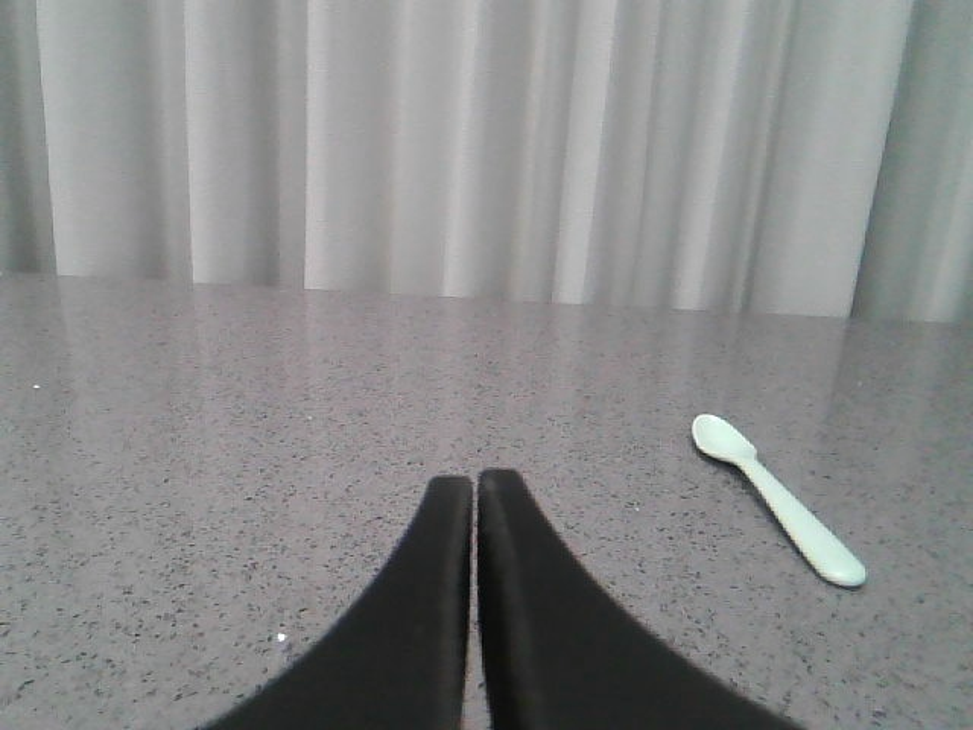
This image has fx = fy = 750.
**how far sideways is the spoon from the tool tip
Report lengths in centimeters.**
16.3 centimetres right

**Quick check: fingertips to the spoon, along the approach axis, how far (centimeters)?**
23.4 centimetres

